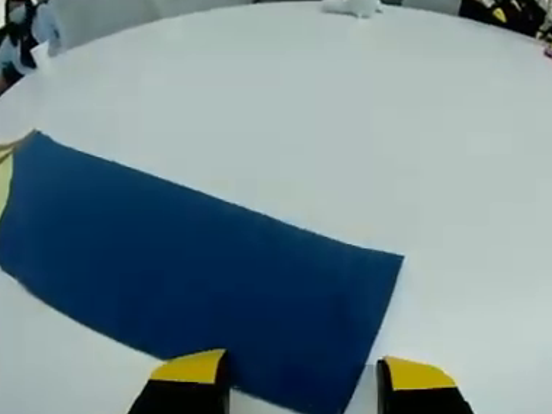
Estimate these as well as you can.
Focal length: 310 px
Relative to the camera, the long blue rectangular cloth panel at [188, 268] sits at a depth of 16.0 cm.
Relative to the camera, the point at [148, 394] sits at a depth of 7.3 cm.
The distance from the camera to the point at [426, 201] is 18.1 cm.
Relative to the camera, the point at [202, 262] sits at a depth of 16.2 cm.
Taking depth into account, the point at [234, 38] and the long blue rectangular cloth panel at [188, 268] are 46.1 cm apart.
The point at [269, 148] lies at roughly 23.2 cm from the camera.
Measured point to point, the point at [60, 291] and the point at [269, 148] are 18.0 cm apart.
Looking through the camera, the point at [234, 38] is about 48.1 cm away.
